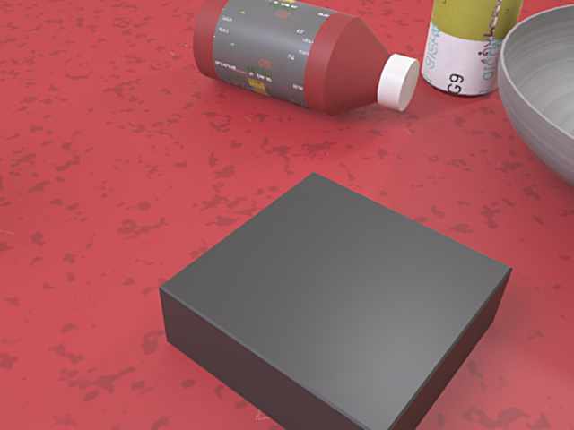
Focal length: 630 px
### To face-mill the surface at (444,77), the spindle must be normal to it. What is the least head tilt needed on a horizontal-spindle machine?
0 deg

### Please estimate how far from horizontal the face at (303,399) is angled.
90 deg

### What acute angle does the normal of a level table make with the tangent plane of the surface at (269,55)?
19 deg

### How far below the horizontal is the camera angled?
40 deg

